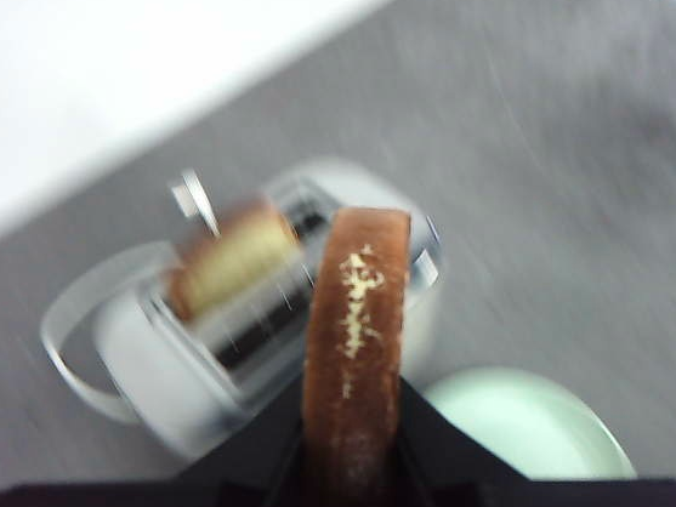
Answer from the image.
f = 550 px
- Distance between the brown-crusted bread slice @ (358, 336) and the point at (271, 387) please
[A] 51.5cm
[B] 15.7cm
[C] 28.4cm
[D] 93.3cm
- C
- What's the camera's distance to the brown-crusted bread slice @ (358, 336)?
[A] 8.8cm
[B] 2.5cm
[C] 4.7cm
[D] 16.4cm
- A
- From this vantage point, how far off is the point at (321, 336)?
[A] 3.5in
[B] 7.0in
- A
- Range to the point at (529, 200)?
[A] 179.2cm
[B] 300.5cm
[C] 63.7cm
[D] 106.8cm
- C
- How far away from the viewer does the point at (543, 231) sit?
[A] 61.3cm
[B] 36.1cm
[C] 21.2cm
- A
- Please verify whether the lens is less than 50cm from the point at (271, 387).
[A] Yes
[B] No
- A
